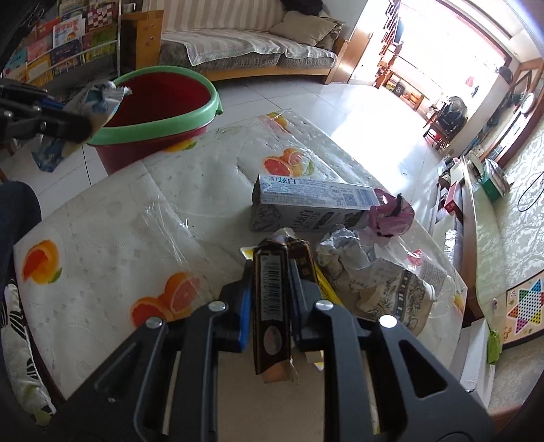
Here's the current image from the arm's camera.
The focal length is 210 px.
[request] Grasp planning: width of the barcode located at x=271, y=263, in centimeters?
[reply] 1
